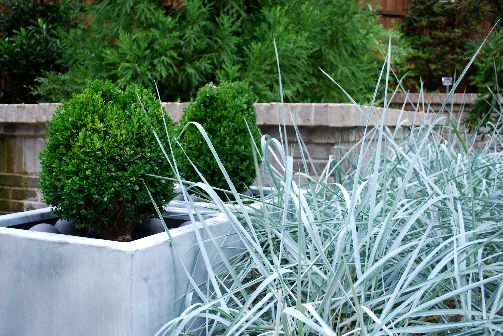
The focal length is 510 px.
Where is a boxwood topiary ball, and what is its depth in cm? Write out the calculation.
Location: (107, 159)
Opposite edges: (96, 232), (113, 84)
Size in pixels = sqrt((113 - 96)**2 + (232 - 84)**2) = 149 px
Actual size ~ 48.0 cm
Distance from the camera = focal length * actual size / size in pixels = 510 * 48.0 / 149 = 164.3 cm
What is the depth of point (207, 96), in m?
2.208
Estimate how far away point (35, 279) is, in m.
1.543
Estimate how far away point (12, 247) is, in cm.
157.7
